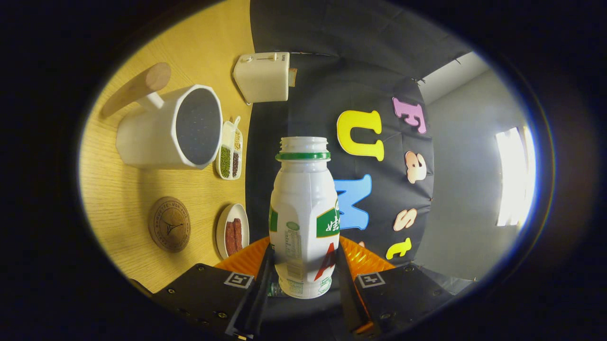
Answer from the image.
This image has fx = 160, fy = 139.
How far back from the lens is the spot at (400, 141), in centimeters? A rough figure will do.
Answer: approximately 87 cm
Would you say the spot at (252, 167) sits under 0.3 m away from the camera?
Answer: no
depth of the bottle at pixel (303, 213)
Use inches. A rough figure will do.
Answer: approximately 4 in
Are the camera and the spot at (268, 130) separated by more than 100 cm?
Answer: no
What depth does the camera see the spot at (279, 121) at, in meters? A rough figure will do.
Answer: approximately 0.76 m
